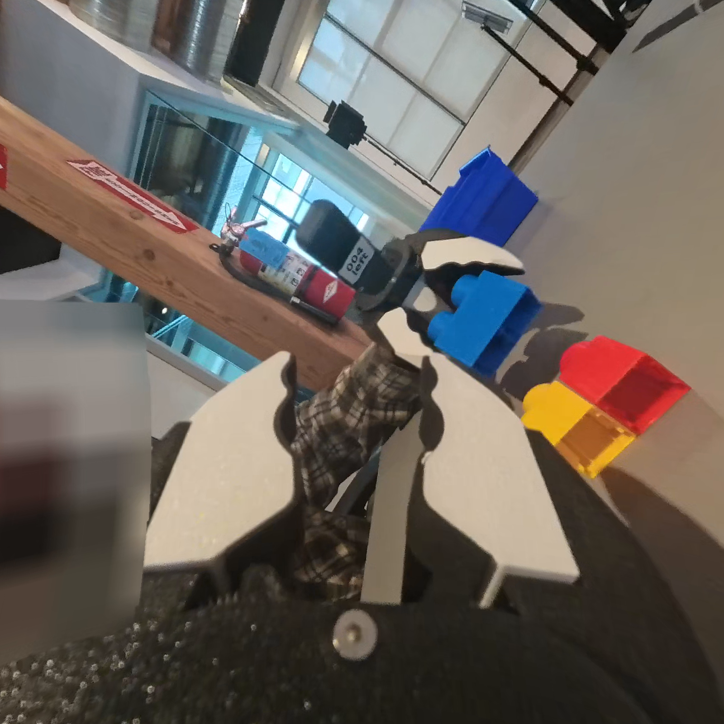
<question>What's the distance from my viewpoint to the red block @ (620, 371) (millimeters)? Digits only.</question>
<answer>175</answer>
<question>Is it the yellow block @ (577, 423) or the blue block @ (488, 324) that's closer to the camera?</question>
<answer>yellow block</answer>
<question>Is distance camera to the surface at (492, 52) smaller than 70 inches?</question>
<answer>No.</answer>
